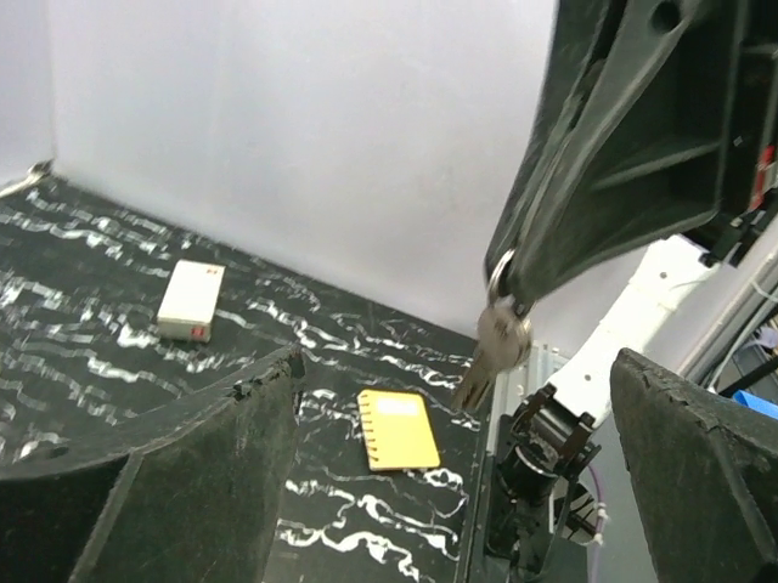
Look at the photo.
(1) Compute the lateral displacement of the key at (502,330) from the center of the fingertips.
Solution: right 1.3cm
